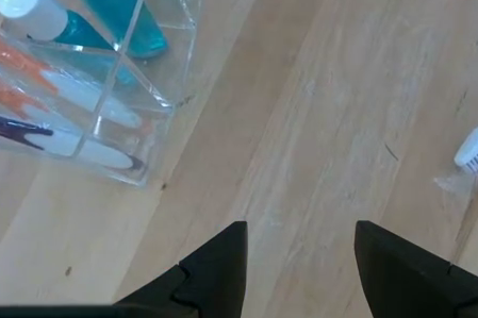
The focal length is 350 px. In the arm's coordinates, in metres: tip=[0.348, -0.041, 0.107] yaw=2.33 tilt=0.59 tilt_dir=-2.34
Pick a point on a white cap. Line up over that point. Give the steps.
White cap: at (25, 3)
Where the gripper would land: (290, 245)
Error right in the image ≈ -0.125 m
Error up in the image ≈ 0.108 m
Image right, in the arm's axes = (cos(yaw), sin(yaw)) = (cos(2.33), sin(2.33)) = (-0.688, 0.725)
Image up, in the arm's axes = (-sin(yaw), cos(yaw)) = (-0.725, -0.688)
Move = error right × image right + error up × image up = -0.125 × (-0.688, 0.725) + 0.108 × (-0.725, -0.688) = (0.008, -0.165) m
New position = tip + move = (0.348, -0.041) + (0.008, -0.165) = (0.356, -0.206) m
Distance to move = √(0.008² + (-0.165)²) = 0.165 m
Lined up before moving (within 0.02 m)? 0.165 ≥ 0.02, so no
